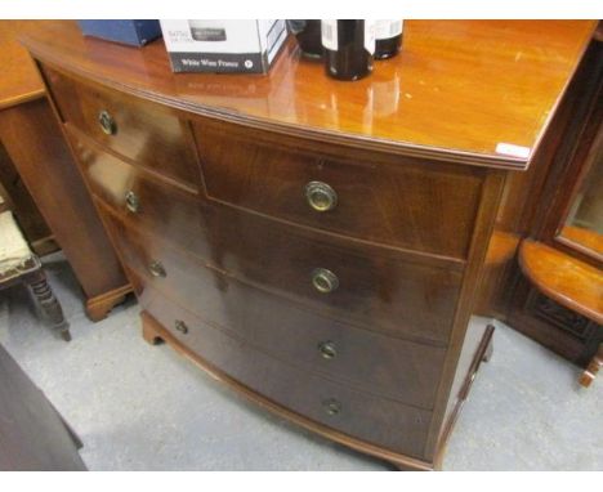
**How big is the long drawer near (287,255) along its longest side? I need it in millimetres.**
~898 millimetres.

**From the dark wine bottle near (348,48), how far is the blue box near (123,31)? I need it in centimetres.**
~54.9 centimetres.

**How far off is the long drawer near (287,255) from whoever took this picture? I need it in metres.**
~1.715 metres.

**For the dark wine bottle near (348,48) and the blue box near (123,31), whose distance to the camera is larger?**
The blue box.

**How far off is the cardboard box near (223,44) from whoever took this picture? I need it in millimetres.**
~1528 millimetres.

